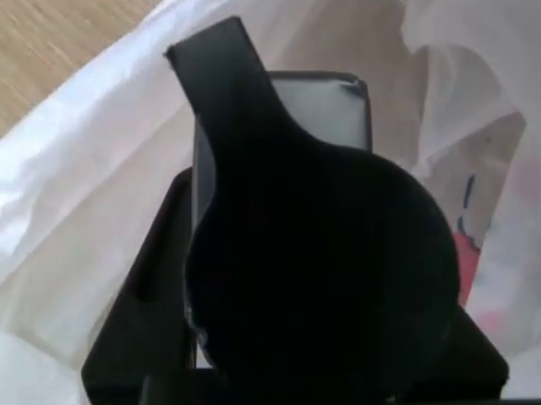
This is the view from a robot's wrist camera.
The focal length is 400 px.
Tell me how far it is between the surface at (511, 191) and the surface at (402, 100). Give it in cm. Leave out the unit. 6.6
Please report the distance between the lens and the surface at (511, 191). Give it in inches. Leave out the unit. 7.7
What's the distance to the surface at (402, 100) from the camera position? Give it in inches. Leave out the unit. 8.2
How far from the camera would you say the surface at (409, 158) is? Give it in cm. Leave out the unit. 21.3
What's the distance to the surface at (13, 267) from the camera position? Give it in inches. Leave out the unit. 5.8
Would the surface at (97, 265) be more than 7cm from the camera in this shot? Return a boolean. True
